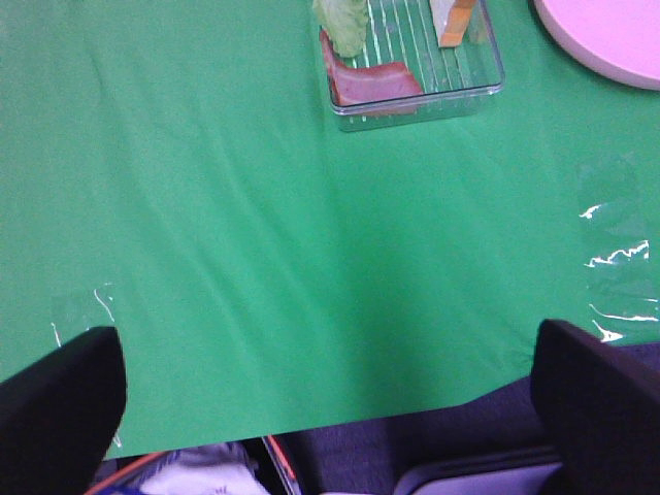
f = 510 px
the spot at x=153, y=118 distance to camera ... 44.2 cm.
range the spot at x=156, y=202 to the spot at x=324, y=266 ... 14.9 cm.
sensor-to-spot at x=202, y=270 distance ... 40.2 cm.
